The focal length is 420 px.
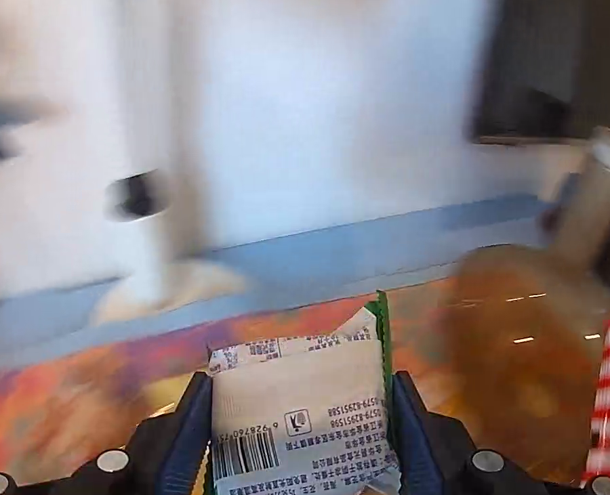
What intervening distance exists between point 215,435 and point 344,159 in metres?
0.377

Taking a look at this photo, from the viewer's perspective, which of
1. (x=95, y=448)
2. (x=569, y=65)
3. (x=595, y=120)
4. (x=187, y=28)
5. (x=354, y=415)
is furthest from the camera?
(x=595, y=120)

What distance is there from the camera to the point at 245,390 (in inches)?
4.17

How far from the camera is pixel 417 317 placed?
38.7cm

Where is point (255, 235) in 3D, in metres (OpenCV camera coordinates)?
(-0.054, -0.013, 0.458)

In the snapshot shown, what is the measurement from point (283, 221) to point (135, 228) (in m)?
0.193

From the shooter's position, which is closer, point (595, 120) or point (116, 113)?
point (116, 113)

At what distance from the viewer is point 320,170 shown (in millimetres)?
439

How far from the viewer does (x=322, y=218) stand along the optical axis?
482mm

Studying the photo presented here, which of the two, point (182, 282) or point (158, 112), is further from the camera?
point (182, 282)

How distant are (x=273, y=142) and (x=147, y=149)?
0.122 metres

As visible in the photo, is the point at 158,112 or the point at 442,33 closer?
the point at 158,112

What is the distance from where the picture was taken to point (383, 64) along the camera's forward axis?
0.388 m

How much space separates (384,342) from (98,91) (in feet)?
0.997

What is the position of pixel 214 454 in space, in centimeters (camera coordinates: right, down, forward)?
(-2.3, 5.3, 9.7)

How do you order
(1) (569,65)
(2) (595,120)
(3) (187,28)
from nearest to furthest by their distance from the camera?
1. (3) (187,28)
2. (1) (569,65)
3. (2) (595,120)

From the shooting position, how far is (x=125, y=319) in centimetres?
33.6

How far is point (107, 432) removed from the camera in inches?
9.33

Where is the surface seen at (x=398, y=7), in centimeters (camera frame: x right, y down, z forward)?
(9.0, -23.4, 35.3)

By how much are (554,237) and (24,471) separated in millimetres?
614

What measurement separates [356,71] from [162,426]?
0.375 m

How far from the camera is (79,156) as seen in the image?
320 mm

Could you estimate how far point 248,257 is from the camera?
1.450 ft
